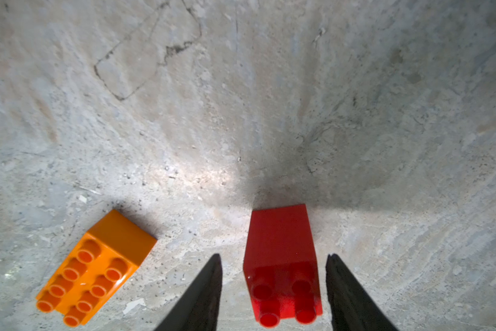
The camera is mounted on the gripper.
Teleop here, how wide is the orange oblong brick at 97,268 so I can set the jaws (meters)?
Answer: Just about 0.031 meters.
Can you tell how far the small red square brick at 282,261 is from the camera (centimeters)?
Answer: It's 8.5 centimeters away.
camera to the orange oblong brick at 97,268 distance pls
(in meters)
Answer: Around 0.113 meters.
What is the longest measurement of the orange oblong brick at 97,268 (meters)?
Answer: My estimate is 0.067 meters.
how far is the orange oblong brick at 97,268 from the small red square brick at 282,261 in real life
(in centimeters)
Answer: I get 10.7 centimeters.
